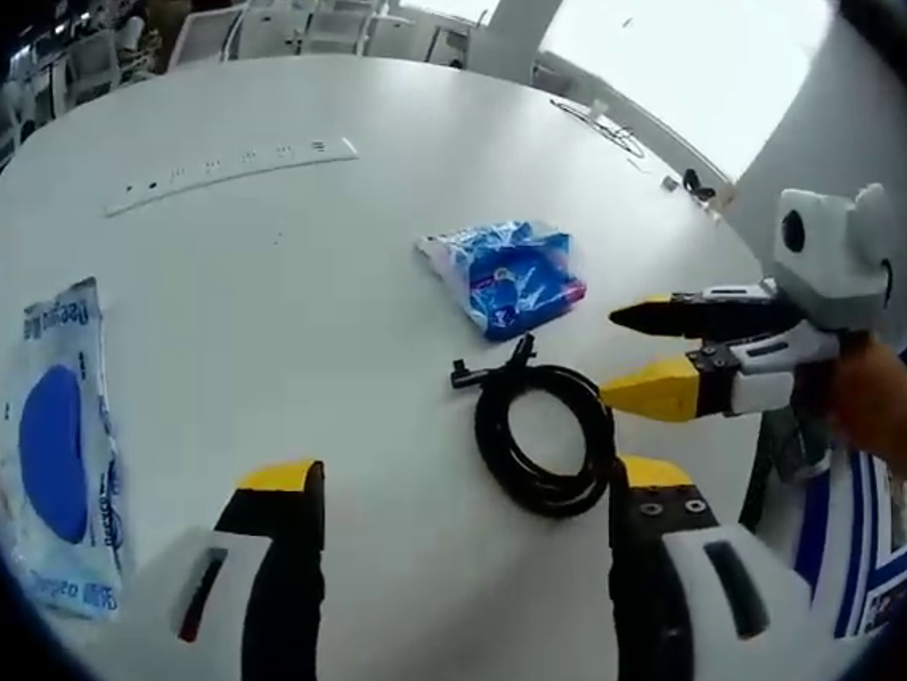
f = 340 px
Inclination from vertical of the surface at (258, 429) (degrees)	90°
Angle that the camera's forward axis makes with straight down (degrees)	38°
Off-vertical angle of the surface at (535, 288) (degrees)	86°
